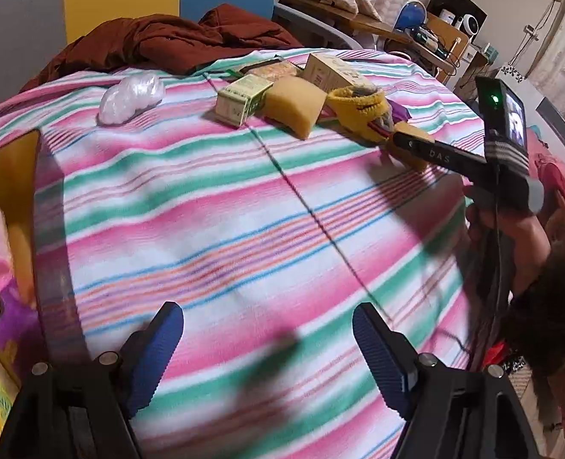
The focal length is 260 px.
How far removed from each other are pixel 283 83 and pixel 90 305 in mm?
266

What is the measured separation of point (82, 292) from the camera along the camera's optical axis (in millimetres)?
130

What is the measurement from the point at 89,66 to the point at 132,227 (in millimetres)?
299

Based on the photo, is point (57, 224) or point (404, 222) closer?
point (57, 224)

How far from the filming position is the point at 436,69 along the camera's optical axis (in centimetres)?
154.8

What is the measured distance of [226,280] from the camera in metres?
0.16

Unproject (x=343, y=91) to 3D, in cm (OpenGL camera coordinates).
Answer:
(7.1, 15.7, -26.6)

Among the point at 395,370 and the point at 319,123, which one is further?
the point at 319,123

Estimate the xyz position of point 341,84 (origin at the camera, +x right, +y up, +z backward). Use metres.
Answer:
(0.075, 0.180, -0.287)

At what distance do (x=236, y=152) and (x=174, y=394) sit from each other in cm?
19.3

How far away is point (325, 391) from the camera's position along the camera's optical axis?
0.14 meters

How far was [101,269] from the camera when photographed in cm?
14.1

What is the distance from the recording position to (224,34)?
0.33 meters

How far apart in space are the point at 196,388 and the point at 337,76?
346 millimetres

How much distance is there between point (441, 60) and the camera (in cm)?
124.1

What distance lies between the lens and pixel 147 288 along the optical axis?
145 mm

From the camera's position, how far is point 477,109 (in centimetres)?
190.3

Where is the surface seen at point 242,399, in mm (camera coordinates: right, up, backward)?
(-21, -96, -125)

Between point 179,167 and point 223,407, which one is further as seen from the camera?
point 179,167

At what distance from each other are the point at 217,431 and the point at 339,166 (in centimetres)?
24.0

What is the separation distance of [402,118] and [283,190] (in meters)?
0.23

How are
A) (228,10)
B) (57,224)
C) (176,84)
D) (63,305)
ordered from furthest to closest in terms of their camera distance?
(228,10), (176,84), (57,224), (63,305)

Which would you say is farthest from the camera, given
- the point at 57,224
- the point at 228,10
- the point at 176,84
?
the point at 228,10
